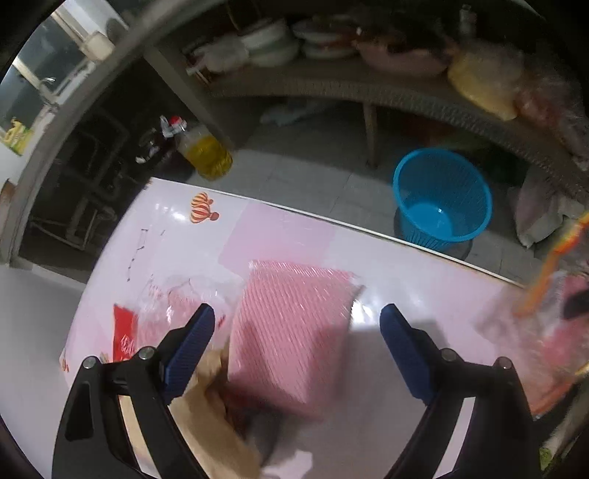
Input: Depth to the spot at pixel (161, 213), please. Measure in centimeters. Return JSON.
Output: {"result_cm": 26.7}
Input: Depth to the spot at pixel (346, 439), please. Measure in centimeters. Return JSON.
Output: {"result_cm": 12.1}
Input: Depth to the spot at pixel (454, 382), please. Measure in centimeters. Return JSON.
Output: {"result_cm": 5.1}
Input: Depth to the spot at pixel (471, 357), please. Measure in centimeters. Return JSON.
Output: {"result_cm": 11.2}
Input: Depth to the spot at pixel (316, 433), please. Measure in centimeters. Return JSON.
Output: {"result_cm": 12.9}
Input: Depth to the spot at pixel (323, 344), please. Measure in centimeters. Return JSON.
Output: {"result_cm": 13.1}
